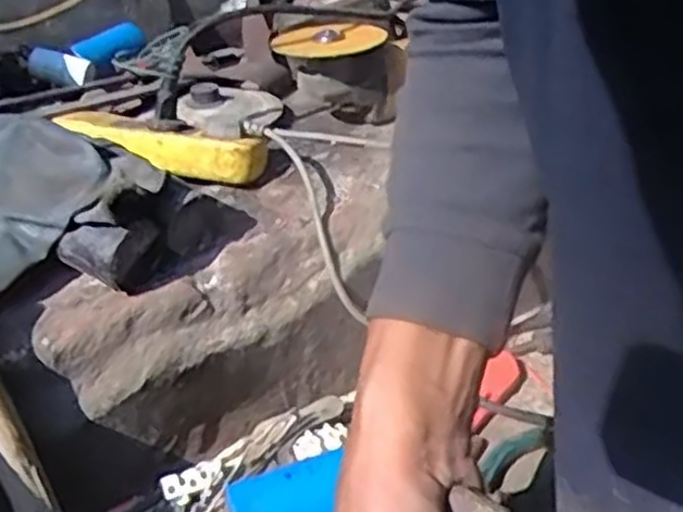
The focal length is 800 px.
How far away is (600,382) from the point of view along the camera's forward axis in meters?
0.293

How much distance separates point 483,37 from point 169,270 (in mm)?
301

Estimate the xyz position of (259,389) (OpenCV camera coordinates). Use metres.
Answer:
(-0.063, 0.103, 0.617)

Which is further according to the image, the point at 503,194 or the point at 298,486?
the point at 298,486

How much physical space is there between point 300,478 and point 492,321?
212mm

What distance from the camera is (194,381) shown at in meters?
0.574

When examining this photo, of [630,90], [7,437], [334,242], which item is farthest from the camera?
[334,242]

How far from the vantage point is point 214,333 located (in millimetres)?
581

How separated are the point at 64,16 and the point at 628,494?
2.714 feet

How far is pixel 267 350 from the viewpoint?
0.603 meters

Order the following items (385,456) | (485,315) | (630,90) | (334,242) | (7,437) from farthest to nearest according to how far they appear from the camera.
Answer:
(334,242)
(7,437)
(485,315)
(385,456)
(630,90)

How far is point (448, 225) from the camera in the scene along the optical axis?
38.3cm

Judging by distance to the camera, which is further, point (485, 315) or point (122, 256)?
point (122, 256)

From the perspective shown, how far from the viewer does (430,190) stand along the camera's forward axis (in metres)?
0.389

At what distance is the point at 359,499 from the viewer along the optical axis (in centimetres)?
34.0

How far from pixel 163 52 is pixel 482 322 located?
66.7cm

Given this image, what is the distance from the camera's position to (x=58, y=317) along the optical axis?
0.539 meters

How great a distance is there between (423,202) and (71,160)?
0.297 metres

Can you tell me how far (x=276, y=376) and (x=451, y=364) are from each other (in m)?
0.269

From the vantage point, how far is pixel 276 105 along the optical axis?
2.576 ft

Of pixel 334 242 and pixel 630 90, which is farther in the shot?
pixel 334 242

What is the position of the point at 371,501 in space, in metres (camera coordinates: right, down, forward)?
(0.012, 0.103, 0.339)

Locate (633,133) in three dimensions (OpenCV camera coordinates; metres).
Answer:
(0.091, -0.039, 0.260)
